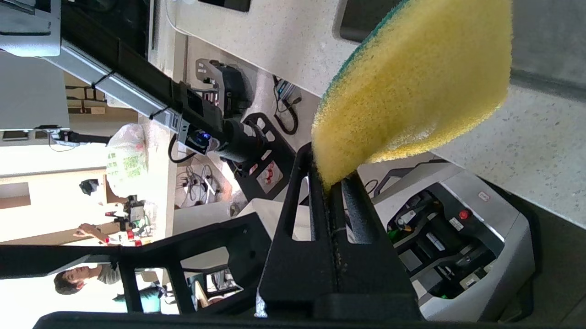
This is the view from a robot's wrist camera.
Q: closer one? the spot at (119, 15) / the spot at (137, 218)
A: spot at (119, 15)
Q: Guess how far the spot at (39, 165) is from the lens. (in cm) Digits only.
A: 275.7
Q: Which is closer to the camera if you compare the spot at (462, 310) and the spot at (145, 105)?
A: spot at (145, 105)
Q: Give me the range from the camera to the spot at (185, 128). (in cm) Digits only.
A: 52.7
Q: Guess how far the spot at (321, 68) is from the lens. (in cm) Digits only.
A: 50.9
